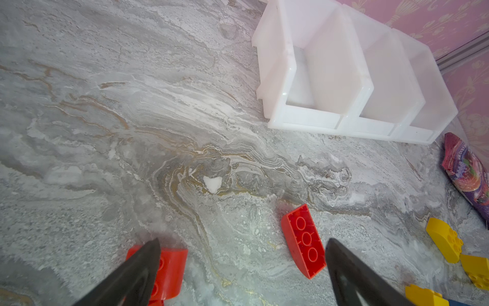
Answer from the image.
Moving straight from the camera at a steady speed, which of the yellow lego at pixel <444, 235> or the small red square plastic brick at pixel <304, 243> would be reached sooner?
The small red square plastic brick

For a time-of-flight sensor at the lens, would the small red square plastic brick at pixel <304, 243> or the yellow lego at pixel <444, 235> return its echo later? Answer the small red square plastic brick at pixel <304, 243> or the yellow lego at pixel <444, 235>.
The yellow lego

